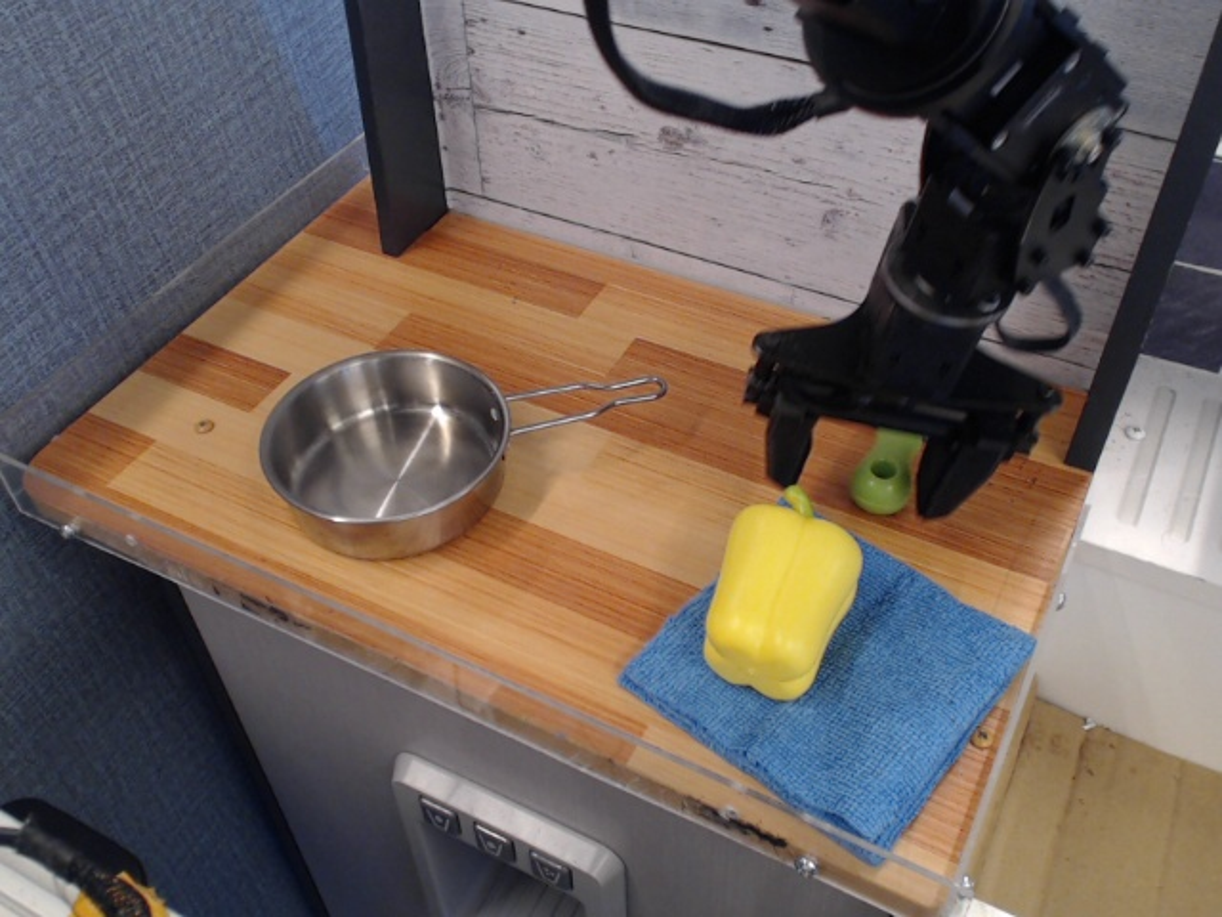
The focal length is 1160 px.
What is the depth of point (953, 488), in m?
0.41
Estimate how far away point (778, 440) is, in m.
0.41
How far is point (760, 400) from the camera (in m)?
0.41
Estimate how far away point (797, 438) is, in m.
0.41
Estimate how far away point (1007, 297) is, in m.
0.35
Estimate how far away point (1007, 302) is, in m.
0.35
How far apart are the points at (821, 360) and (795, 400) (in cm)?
1.7
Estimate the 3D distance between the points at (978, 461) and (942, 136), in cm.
11.9
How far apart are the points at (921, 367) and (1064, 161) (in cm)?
9.4
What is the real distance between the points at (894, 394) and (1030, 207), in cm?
9.1
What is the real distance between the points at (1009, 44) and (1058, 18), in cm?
3.6
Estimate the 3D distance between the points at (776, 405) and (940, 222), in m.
0.09
